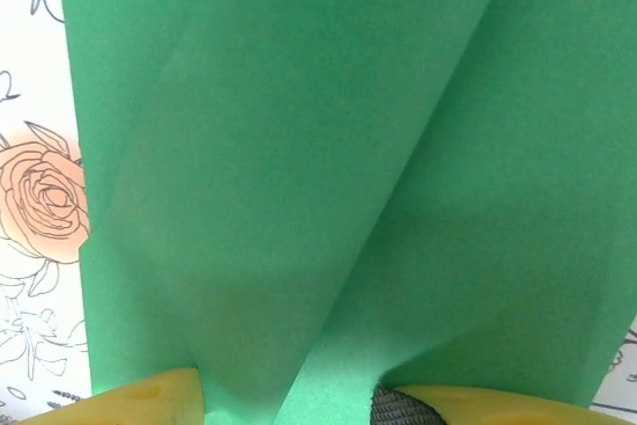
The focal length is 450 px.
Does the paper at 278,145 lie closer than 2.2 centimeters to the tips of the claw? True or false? False.
